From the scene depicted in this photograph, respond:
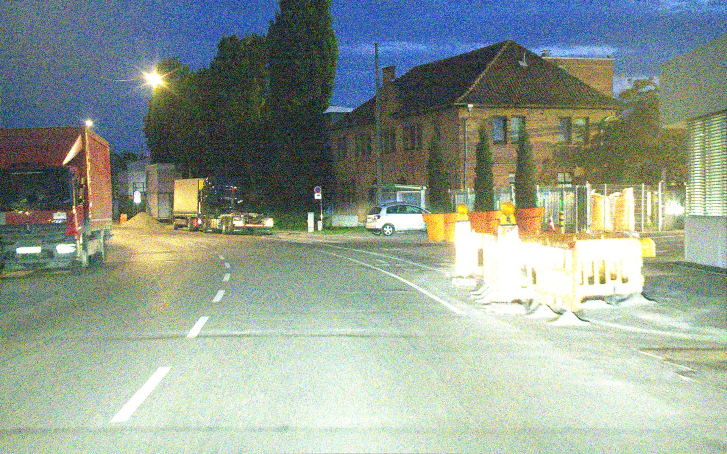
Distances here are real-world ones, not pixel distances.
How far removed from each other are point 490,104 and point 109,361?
58.8m

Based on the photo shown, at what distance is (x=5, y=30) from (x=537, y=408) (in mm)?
62072

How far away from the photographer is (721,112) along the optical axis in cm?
2965

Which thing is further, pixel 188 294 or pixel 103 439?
pixel 188 294

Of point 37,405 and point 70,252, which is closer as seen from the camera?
point 37,405

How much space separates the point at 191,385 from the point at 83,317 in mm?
7934

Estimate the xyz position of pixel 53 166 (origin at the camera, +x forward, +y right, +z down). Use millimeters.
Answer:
(30439, -7213, -1309)

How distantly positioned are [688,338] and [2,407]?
29.0 ft

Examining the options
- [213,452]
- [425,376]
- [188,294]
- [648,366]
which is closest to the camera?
[213,452]

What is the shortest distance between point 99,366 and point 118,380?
1268 mm

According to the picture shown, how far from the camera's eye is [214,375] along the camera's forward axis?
11.6 meters

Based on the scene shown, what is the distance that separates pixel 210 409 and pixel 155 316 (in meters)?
8.64

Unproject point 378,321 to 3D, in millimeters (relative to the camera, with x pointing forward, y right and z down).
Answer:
(17390, 228, 1314)

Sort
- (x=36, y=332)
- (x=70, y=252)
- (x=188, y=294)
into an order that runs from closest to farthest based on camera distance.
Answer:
1. (x=36, y=332)
2. (x=188, y=294)
3. (x=70, y=252)

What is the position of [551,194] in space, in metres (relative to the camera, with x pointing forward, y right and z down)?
(57.80, 8.46, -1.25)

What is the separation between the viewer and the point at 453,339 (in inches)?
595

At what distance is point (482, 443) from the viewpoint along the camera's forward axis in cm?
844

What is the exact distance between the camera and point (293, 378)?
37.6 feet

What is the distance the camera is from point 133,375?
11.8m

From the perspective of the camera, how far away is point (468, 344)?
14.8m

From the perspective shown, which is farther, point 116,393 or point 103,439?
point 116,393

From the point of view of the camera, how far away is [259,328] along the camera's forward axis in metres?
16.2

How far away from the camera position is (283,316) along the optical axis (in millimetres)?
18091
